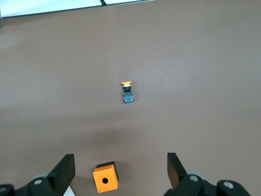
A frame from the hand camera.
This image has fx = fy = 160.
Required end-effector translation to the orange-capped button at pixel column 127, row 92 in cm?
right: 0.0, then up: 3.5, then forward: 42.5
